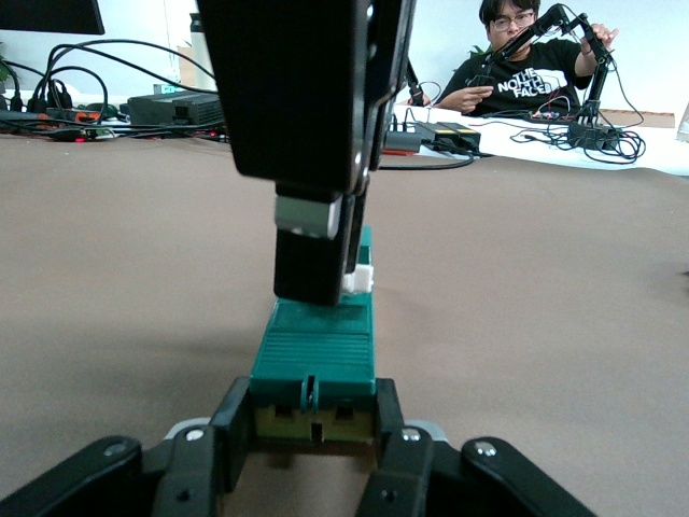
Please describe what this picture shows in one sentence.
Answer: Black gripper fingers hold a teal device with a pale base above a brown surface, while another black mechanical part reaches down to it and a person sits at a cluttered table in the background.
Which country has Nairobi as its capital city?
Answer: Nairobi is the capital city of Kenya.
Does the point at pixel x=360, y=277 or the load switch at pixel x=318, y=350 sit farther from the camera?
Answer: The point at pixel x=360, y=277.
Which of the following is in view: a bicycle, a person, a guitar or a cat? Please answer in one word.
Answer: Person
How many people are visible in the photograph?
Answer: One person
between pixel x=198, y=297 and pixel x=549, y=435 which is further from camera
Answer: Pixel x=198, y=297.
